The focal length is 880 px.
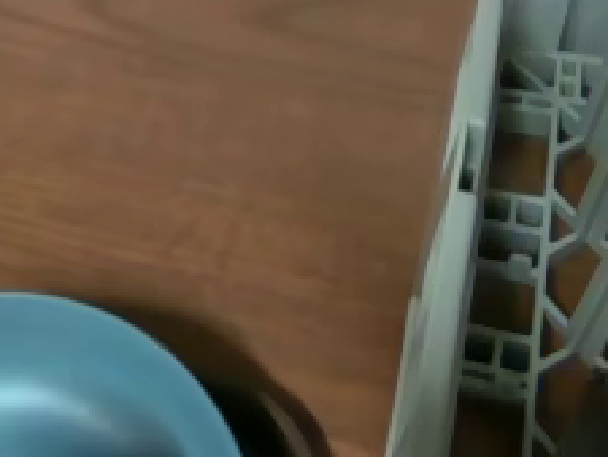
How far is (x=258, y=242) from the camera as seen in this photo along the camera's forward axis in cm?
40.6

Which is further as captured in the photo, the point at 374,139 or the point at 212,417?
the point at 374,139

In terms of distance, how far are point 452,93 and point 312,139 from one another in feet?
0.244

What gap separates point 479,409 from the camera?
35.3 cm

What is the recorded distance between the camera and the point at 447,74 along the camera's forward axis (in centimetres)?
45.9

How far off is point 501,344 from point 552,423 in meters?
0.032

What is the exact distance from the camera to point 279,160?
43.1cm

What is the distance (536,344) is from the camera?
359mm

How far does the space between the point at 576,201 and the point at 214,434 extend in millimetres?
193

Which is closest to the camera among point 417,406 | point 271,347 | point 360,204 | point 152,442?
point 417,406

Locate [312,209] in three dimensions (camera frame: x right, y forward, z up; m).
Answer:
(0.002, 0.415, 0.009)

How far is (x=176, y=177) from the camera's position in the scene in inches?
16.81

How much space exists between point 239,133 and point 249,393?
0.138 meters

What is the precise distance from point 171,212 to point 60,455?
12.4 cm

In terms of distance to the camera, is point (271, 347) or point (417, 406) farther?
point (271, 347)

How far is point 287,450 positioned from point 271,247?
0.313ft

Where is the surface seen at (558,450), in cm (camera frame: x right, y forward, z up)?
(8.7, 33.9, -7.7)

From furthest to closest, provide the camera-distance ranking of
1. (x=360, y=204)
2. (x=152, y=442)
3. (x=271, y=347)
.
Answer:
(x=360, y=204)
(x=271, y=347)
(x=152, y=442)

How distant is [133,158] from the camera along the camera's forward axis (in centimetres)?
43.3

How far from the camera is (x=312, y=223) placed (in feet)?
1.351

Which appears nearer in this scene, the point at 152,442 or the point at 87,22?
the point at 152,442

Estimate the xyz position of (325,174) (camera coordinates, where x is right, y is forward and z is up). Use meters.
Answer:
(0.008, 0.426, 0.026)

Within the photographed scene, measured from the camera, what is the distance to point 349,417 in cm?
36.2
